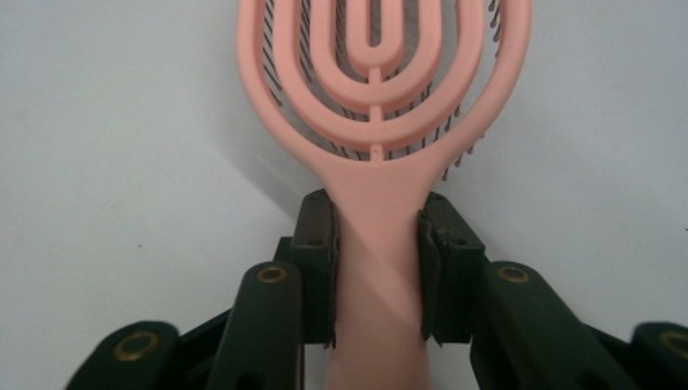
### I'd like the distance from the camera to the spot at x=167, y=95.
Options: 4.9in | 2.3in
4.9in

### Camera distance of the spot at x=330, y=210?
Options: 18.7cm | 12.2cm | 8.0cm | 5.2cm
8.0cm

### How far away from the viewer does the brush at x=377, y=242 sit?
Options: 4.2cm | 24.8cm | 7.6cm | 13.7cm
7.6cm

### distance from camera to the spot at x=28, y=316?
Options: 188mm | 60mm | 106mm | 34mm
106mm

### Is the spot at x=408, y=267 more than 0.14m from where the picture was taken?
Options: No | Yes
No

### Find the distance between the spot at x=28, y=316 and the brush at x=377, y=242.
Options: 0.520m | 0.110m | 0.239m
0.110m

